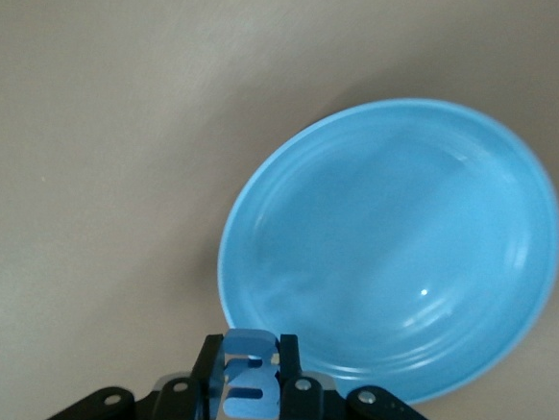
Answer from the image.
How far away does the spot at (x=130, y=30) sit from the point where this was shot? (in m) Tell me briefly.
The distance from the camera to the spot at (x=130, y=30) is 0.194 m.
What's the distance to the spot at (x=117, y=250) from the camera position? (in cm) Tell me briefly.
Seen from the camera, the spot at (x=117, y=250) lies at a depth of 23.2 cm.
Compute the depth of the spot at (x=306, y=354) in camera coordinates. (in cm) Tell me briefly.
Seen from the camera, the spot at (x=306, y=354) lies at a depth of 24.4 cm.
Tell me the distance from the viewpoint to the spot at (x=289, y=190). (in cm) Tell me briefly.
Relative to the camera, the spot at (x=289, y=190) sits at a depth of 21.4 cm.
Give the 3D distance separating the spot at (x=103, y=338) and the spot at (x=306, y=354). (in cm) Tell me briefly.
The spot at (x=103, y=338) and the spot at (x=306, y=354) are 13.9 cm apart.
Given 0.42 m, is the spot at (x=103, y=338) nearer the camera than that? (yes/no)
Yes
